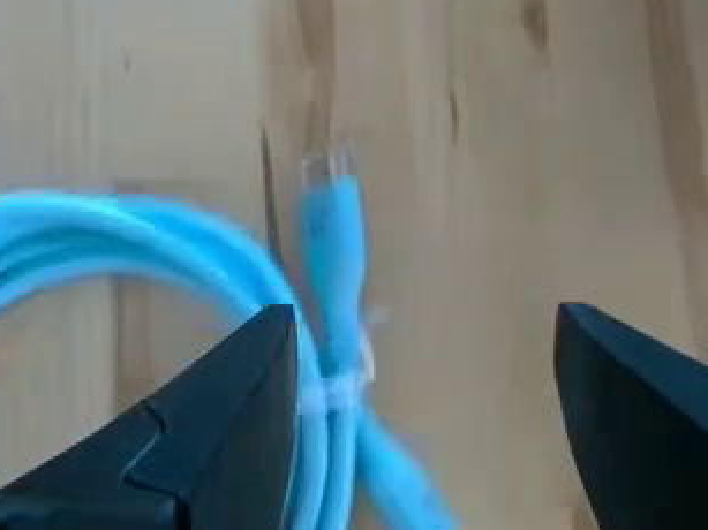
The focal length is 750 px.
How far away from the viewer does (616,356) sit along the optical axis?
0.282ft

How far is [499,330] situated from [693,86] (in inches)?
3.77

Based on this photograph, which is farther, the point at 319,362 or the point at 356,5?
the point at 356,5

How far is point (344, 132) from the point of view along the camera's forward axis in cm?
21.4

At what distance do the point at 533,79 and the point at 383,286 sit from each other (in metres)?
0.08

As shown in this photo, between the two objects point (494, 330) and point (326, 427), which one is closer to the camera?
point (326, 427)

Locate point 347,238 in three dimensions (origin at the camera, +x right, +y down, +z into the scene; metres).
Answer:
(-0.002, -0.007, 0.198)

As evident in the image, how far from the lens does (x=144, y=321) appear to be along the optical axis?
205 millimetres

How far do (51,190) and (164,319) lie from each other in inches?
1.87

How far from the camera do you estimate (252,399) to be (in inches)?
3.06

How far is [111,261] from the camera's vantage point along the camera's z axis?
198 millimetres

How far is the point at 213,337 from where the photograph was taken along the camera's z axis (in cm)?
20.6

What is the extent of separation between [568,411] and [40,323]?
6.00 inches

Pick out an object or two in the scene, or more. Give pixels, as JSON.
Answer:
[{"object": "light blue cable", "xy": [77, 349]}]

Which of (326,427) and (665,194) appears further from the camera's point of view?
(665,194)

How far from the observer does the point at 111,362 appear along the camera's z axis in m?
0.20

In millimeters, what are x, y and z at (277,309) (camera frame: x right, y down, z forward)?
(-10, 6, 103)

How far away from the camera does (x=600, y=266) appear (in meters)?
0.21
